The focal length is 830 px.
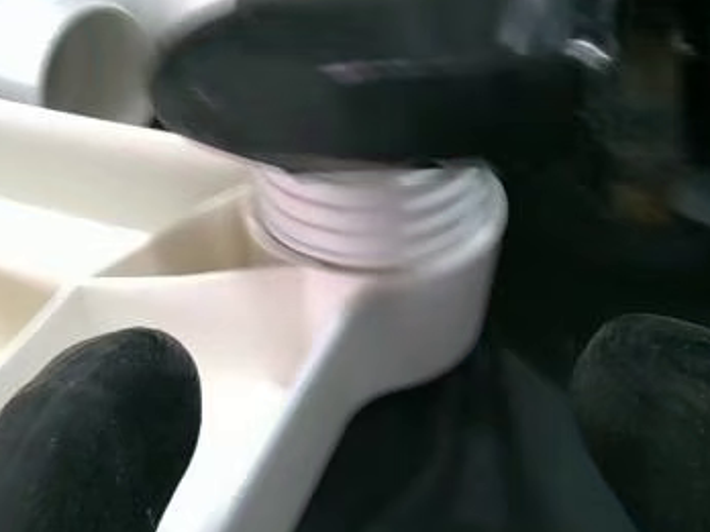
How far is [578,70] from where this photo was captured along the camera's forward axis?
0.353ft

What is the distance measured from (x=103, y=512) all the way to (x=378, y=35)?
0.066 m

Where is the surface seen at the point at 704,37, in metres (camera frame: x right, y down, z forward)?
(0.046, -0.030, 0.112)

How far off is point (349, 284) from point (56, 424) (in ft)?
0.274

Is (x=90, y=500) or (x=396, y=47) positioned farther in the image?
(x=396, y=47)

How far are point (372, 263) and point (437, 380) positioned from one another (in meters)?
0.039

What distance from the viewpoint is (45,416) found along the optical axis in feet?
0.234

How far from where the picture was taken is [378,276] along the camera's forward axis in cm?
14.9

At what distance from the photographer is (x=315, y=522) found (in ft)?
0.492

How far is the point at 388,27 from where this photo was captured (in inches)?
4.15

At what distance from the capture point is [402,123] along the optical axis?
0.356ft

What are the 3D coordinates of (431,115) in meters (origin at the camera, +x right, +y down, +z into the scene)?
(0.010, -0.019, 0.108)

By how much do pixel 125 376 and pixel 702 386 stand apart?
5.5cm

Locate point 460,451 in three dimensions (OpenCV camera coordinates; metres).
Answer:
(0.021, 0.036, 0.162)

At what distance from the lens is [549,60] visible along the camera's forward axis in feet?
0.345

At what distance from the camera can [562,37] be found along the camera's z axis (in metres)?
0.106

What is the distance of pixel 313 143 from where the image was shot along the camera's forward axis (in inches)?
4.43

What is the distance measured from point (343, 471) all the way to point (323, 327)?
3.1cm

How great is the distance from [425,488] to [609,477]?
6.5 centimetres
